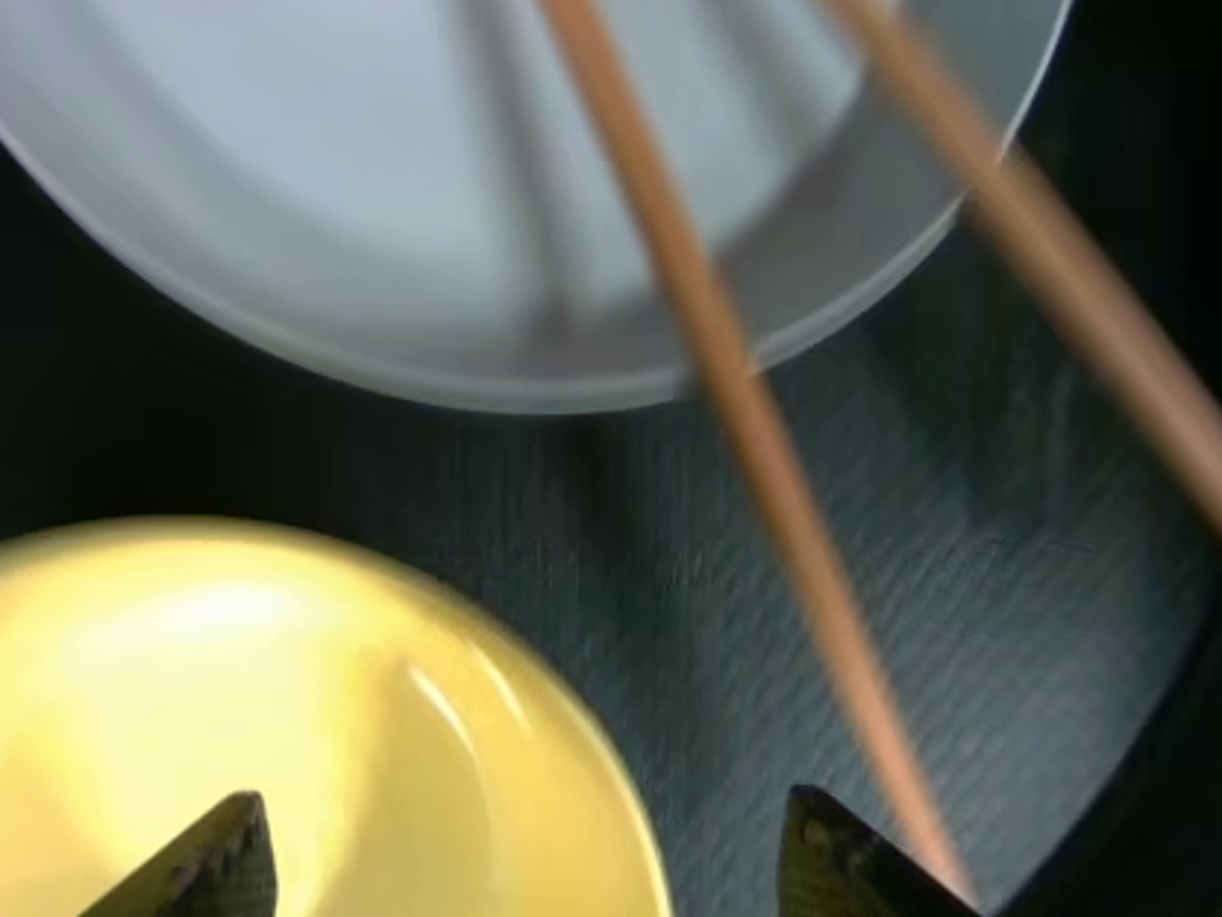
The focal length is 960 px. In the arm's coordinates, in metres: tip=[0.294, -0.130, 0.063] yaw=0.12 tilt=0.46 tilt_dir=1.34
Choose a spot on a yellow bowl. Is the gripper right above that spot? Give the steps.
Yellow bowl: at (121, 768)
Spot straight below the gripper: (462, 699)
Error right in the picture ≈ -0.055 m
Error up in the picture ≈ -0.013 m
Picture right, in the arm's axes = (cos(yaw), sin(yaw)) = (cos(0.12), sin(0.12)) = (0.993, 0.120)
Picture up, in the arm's axes = (-sin(yaw), cos(yaw)) = (-0.120, 0.993)
Move = error right × picture right + error up × picture up = -0.055 × (0.993, 0.120) + (-0.013) × (-0.120, 0.993) = (-0.053, -0.020) m
New position = tip + move = (0.294, -0.130) + (-0.053, -0.020) = (0.241, -0.150) m
Distance to move = √((-0.053)² + (-0.020)²) = 0.057 m
Lined up (within 0.02 m)? 0.057 ≥ 0.02, so no
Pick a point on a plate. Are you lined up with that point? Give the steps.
Plate: at (415, 151)
Spot straight below the gripper: (462, 699)
Error right in the picture ≈ -0.008 m
Error up in the picture ≈ 0.091 m
Picture right, in the arm's axes = (cos(yaw), sin(yaw)) = (cos(0.12), sin(0.12)) = (0.993, 0.120)
Picture up, in the arm's axes = (-sin(yaw), cos(yaw)) = (-0.120, 0.993)
Move = error right × picture right + error up × picture up = -0.008 × (0.993, 0.120) + 0.091 × (-0.120, 0.993) = (-0.019, 0.089) m
New position = tip + move = (0.294, -0.130) + (-0.019, 0.089) = (0.275, -0.041) m
Distance to move = √((-0.019)² + 0.089²) = 0.091 m
Lined up (within 0.02 m)? 0.091 ≥ 0.02, so no
